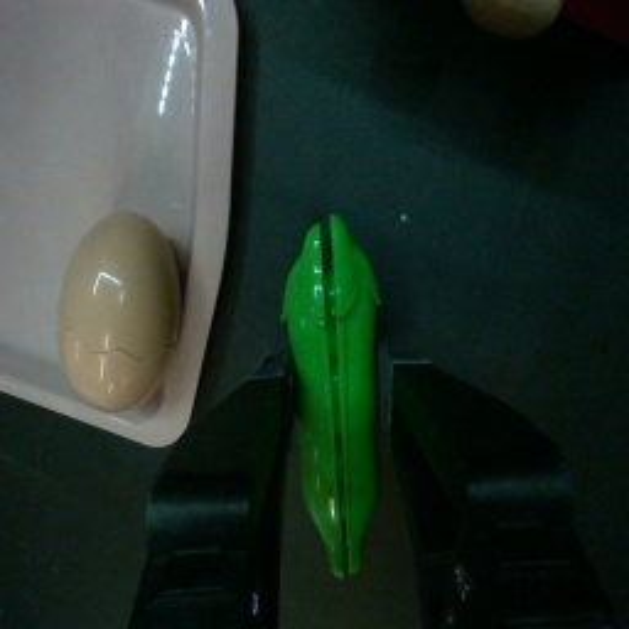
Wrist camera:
* **the pink tray near [101, 126] ↔ the beige egg near [119, 308] distance:** 6.5cm
* **Euclidean distance pixel [57, 190] to pixel [318, 212]:** 11.0cm
* **the pink tray near [101, 126] distance from viewpoint:** 15.2cm
* **camera range to the beige egg near [119, 308]:** 12.3cm
